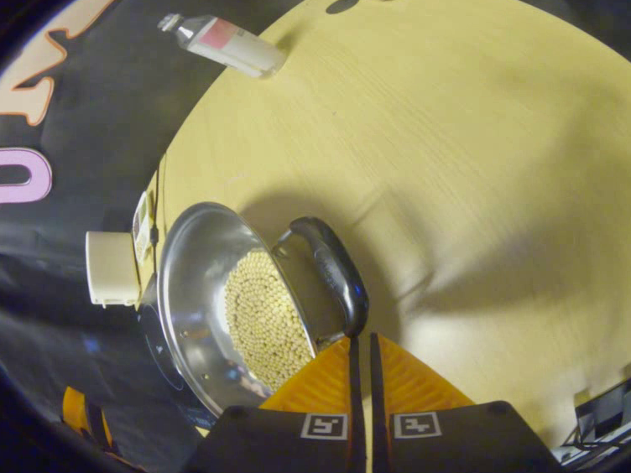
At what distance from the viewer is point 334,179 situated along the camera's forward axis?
0.232 meters

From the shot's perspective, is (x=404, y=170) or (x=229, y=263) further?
(x=229, y=263)

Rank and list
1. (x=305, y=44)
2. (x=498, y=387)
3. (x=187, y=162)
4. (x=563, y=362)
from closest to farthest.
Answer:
(x=563, y=362) → (x=498, y=387) → (x=305, y=44) → (x=187, y=162)

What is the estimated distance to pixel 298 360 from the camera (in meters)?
0.243

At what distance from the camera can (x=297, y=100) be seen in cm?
27.4

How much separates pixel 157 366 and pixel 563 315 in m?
0.709

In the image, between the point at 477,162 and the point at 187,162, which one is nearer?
the point at 477,162

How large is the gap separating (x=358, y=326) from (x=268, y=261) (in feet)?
0.505

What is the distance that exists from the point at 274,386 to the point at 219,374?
0.258 ft

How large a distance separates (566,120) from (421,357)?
229 mm

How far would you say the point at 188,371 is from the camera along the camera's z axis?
277mm

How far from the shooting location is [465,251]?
0.159 metres

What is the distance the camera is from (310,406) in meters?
0.081

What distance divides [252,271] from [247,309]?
5.2cm

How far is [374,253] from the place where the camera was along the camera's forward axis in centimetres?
20.4

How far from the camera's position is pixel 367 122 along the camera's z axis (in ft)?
0.698

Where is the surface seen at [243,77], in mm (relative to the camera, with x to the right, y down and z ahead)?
(-134, -298, 369)

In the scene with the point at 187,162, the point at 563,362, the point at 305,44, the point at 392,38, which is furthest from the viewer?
the point at 187,162

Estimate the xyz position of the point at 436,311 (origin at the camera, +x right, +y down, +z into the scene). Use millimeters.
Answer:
(84, 61, 169)

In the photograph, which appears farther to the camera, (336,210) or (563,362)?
(336,210)

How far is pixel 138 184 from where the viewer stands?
1.996 ft

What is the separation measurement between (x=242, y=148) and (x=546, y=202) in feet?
1.113

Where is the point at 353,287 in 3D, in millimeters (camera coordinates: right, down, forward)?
(18, 29, 130)
